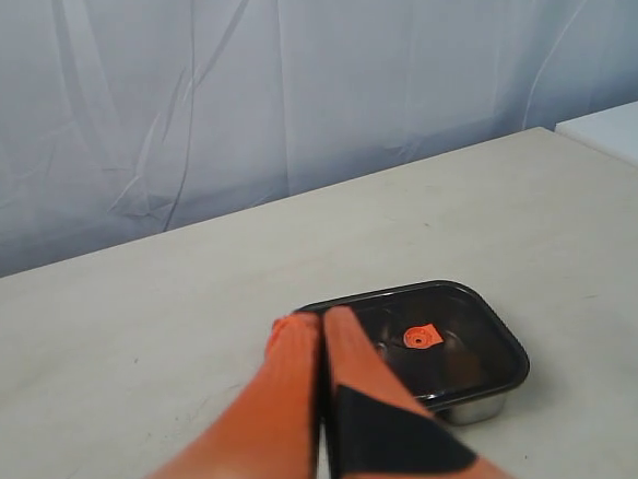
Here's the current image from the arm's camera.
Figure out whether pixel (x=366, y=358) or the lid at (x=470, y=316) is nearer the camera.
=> Pixel (x=366, y=358)
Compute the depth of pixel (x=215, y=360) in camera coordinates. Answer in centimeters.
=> About 62.2 centimeters
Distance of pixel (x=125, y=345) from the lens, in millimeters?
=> About 640 millimeters
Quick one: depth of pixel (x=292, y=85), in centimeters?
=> About 86.4 centimeters
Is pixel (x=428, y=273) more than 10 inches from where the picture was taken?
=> Yes
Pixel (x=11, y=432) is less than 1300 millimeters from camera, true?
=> Yes
